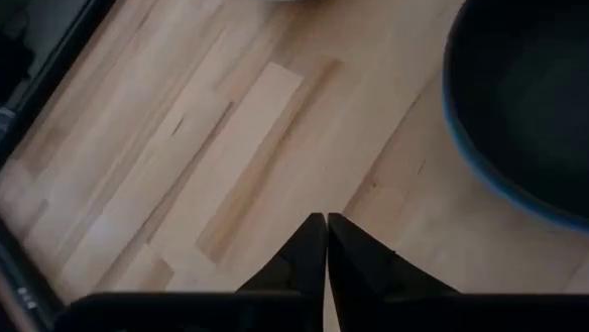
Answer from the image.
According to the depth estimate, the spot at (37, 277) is 0.338 m from the camera.
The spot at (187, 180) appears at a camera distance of 0.307 m.
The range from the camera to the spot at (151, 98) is 0.349 m.
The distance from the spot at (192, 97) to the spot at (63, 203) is 0.190 m.
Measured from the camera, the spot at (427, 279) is 0.063 m away.
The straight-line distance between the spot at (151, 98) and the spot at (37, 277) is 0.221 m.
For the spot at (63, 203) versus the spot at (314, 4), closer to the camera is the spot at (314, 4).
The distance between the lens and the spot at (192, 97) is 0.329 m.
